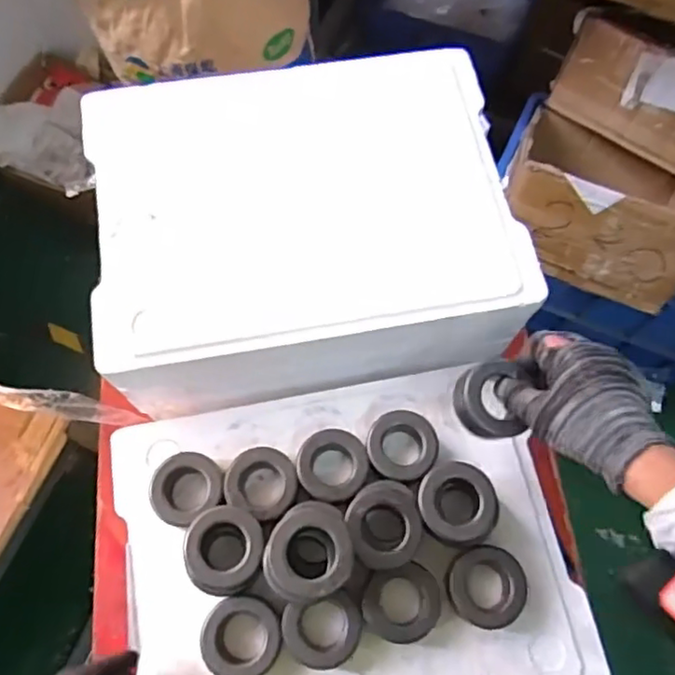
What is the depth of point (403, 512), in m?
0.48
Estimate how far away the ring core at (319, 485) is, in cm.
53.9
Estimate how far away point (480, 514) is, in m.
0.49
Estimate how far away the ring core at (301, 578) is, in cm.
46.0
